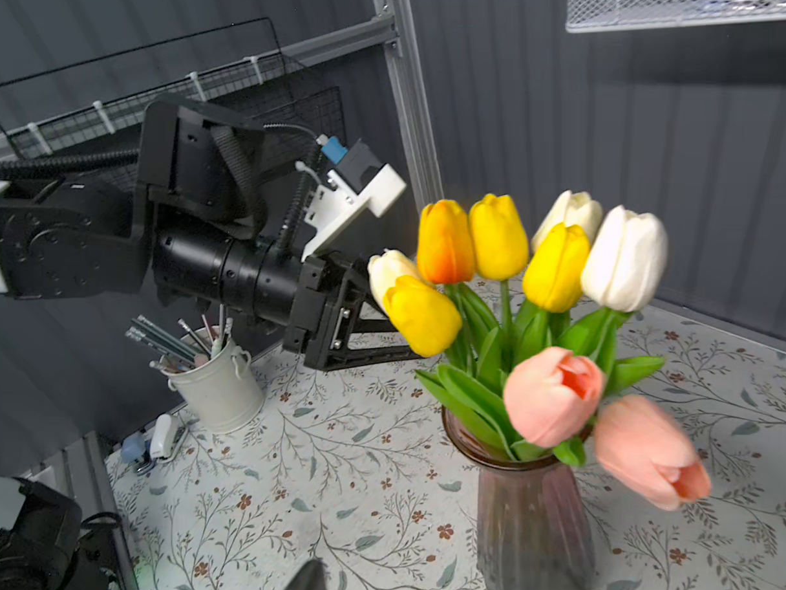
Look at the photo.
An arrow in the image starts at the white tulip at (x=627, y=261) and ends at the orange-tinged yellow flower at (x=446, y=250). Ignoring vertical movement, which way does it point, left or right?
Left

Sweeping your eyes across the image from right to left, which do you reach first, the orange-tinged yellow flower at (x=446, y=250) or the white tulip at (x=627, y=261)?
The white tulip

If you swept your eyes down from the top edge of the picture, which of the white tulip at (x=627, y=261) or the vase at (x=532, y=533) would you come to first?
The white tulip

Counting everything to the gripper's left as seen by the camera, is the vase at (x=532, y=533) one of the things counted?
No

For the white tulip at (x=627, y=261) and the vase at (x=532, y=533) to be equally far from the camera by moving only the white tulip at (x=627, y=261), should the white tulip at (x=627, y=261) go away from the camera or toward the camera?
Away from the camera

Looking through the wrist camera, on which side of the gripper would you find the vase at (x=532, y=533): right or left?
Right

